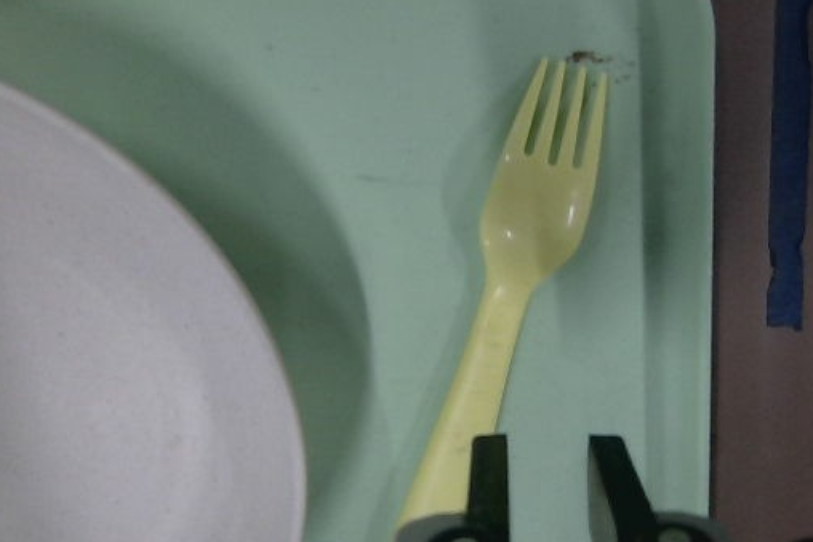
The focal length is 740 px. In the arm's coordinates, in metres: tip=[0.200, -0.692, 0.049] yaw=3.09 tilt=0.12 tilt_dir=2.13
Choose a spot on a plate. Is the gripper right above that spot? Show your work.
Plate: pixel (143, 469)
Spot straight below the gripper: (526, 394)
Error right in the image ~ -0.103 m
Error up in the image ~ -0.014 m
Image right, in the arm's axes = (cos(yaw), sin(yaw)) = (cos(3.09), sin(3.09)) = (-0.999, 0.052)
Image up, in the arm's axes = (-sin(yaw), cos(yaw)) = (-0.052, -0.999)
Move = error right * image right + error up * image up = -0.103 * (-0.999, 0.052) + (-0.014) * (-0.052, -0.999) = (0.104, 0.009) m
Target = tip + move = (0.200, -0.692) + (0.104, 0.009) = (0.304, -0.683) m
Length of the move = sqrt(0.104**2 + 0.009**2) = 0.104 m
Lined up (within 0.02 m)? 0.104 >= 0.02, so no
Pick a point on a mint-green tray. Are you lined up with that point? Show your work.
Mint-green tray: pixel (314, 69)
Spot straight below the gripper: (526, 394)
Error right in the image ~ -0.050 m
Error up in the image ~ 0.090 m
Image right, in the arm's axes = (cos(yaw), sin(yaw)) = (cos(3.09), sin(3.09)) = (-0.999, 0.052)
Image up, in the arm's axes = (-sin(yaw), cos(yaw)) = (-0.052, -0.999)
Move = error right * image right + error up * image up = -0.050 * (-0.999, 0.052) + 0.090 * (-0.052, -0.999) = (0.045, -0.093) m
Target = tip + move = (0.200, -0.692) + (0.045, -0.093) = (0.245, -0.785) m
Length of the move = sqrt(0.045**2 + (-0.093)**2) = 0.103 m
Lined up (within 0.02 m)? 0.103 >= 0.02, so no
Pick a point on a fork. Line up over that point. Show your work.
Fork: pixel (544, 178)
Spot straight below the gripper: (526, 394)
Error right in the image ~ 0.005 m
Error up in the image ~ 0.061 m
Image right, in the arm's axes = (cos(yaw), sin(yaw)) = (cos(3.09), sin(3.09)) = (-0.999, 0.052)
Image up, in the arm's axes = (-sin(yaw), cos(yaw)) = (-0.052, -0.999)
Move = error right * image right + error up * image up = 0.005 * (-0.999, 0.052) + 0.061 * (-0.052, -0.999) = (-0.008, -0.061) m
Target = tip + move = (0.200, -0.692) + (-0.008, -0.061) = (0.192, -0.753) m
Length of the move = sqrt((-0.008)**2 + (-0.061)**2) = 0.062 m
Lined up before the move (within 0.02 m)? 0.062 >= 0.02, so no
